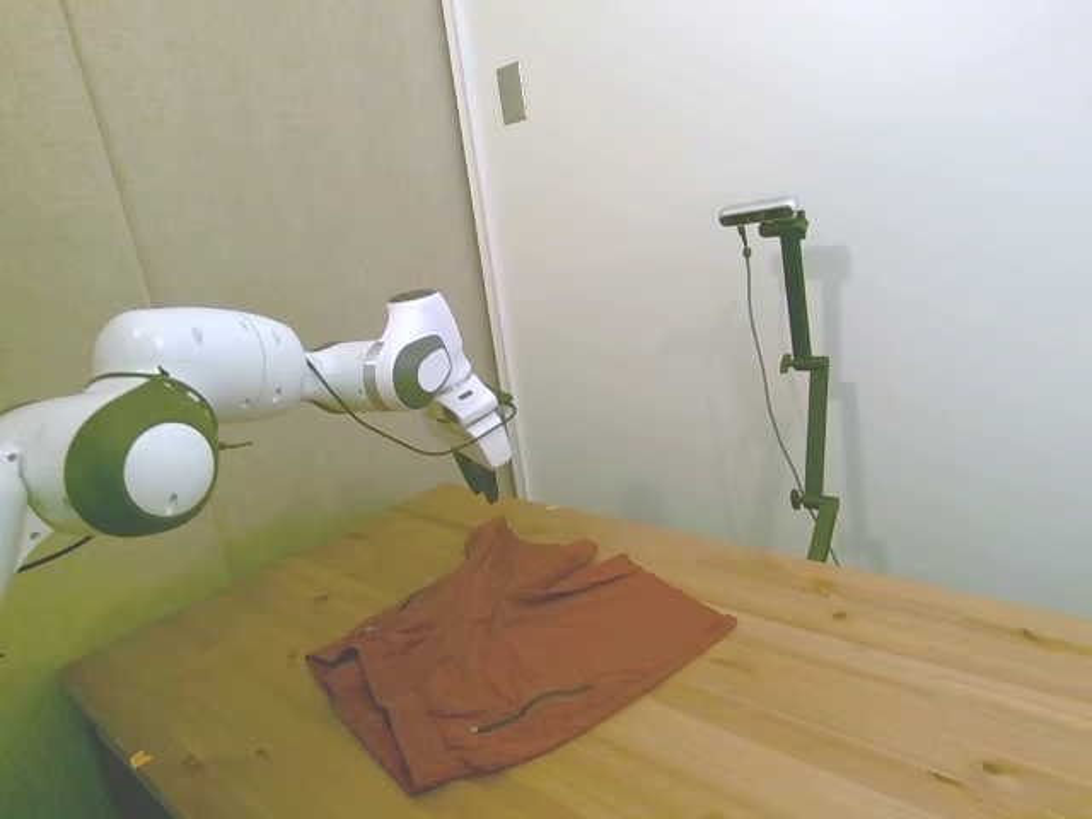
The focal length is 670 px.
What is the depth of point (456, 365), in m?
0.927
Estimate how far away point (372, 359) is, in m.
0.837
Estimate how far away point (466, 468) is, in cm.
105.3
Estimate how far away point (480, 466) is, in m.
1.003
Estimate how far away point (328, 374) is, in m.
0.858
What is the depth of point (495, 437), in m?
0.928
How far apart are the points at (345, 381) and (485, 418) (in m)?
0.194
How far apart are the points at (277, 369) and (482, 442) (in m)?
0.347
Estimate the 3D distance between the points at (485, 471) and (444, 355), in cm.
22.2
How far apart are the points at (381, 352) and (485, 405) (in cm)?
16.2
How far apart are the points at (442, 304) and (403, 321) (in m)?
0.067
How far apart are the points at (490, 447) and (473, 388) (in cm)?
8.9
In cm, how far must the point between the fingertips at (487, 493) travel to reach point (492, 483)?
4.2
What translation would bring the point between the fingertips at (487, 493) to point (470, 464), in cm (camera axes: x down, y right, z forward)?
-4.8, -2.5, -1.7
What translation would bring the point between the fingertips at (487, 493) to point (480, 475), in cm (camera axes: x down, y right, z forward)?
-3.5, -0.6, -5.3
